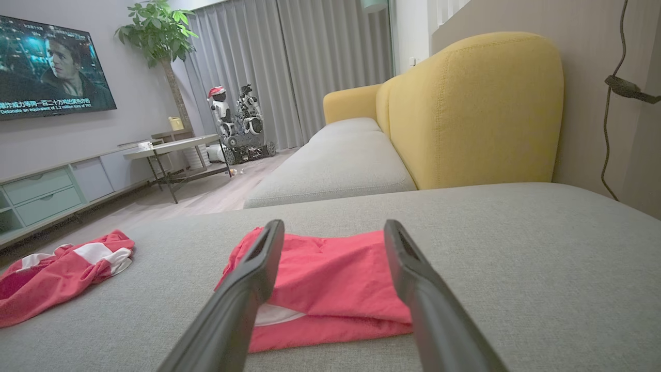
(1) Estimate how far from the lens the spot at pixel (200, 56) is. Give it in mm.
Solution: 3614 mm
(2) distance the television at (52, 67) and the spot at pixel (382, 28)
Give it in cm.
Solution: 343.4 cm
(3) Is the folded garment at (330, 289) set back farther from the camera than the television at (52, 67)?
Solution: No
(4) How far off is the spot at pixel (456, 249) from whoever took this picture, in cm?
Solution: 32.9 cm
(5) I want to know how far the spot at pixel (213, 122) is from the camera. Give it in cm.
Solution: 388.5 cm
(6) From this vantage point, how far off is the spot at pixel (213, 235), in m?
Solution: 0.485 m
